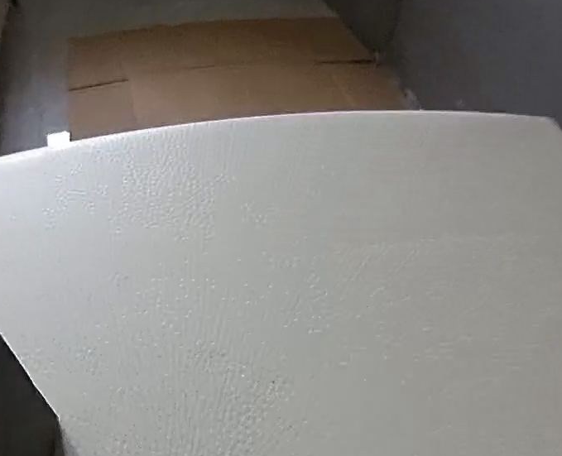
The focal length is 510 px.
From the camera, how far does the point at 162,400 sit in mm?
147

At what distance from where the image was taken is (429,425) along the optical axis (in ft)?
0.500

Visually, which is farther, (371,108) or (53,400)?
(371,108)

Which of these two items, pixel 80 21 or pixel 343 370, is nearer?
pixel 343 370

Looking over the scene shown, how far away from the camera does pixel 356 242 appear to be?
0.197 m

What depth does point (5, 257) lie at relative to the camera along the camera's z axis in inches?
6.88

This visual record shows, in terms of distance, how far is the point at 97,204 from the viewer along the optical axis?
0.196 metres

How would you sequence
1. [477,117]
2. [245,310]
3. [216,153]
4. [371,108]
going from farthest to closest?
1. [371,108]
2. [477,117]
3. [216,153]
4. [245,310]

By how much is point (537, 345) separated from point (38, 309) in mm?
186

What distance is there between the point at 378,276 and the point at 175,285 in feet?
0.243

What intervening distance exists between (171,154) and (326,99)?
0.845 metres

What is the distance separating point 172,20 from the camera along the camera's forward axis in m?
1.199

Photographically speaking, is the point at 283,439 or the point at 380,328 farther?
the point at 380,328

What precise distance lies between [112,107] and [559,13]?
791 mm

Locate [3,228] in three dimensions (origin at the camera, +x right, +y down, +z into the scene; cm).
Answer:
(-10.9, -0.6, 18.4)

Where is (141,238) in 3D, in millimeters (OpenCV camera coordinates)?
(-51, 3, 186)

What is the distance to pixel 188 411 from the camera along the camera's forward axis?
14.6 centimetres

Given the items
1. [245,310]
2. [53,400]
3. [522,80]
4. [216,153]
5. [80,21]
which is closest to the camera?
[53,400]

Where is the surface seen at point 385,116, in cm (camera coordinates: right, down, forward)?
(5.3, -5.9, 25.3)

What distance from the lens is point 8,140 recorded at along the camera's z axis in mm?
871

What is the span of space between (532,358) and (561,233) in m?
0.076

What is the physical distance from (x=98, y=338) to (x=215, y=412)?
0.154ft

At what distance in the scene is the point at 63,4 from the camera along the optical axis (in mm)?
1255
